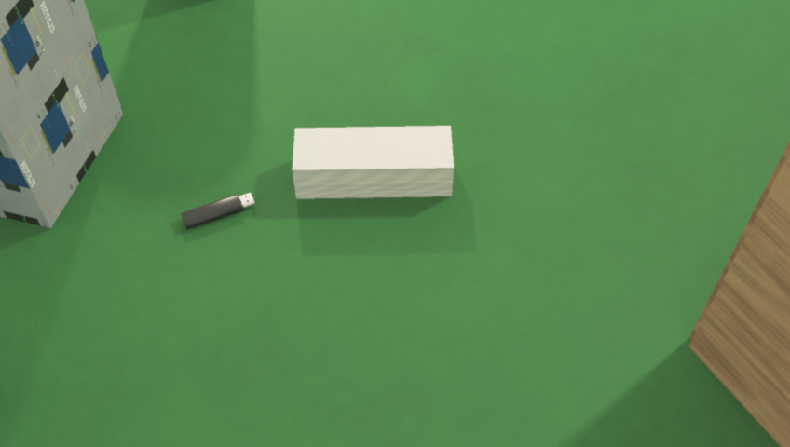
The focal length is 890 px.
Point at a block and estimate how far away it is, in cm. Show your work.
Position in the image: (373, 162)
Edges: (292, 163), (453, 161)
Span in pixels = sqrt((453 - 292)^2 + (163 - 161)^2) = 161 px
Physical span ≈ 8.7 cm
Depth = focal length * physical span / span in pixels = 890 * 8.7 / 161 = 48.1 cm
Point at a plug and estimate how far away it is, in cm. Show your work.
Position in the image: (216, 210)
Edges: (183, 221), (253, 198)
Span in pixels = sqrt((253 - 183)^2 + (221 - 198)^2) = 74 px
Physical span ≈ 4.0 cm
Depth = focal length * physical span / span in pixels = 890 * 4.0 / 74 = 48.1 cm
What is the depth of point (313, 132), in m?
0.498
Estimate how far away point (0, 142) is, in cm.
43.5
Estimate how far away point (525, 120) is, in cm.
53.7
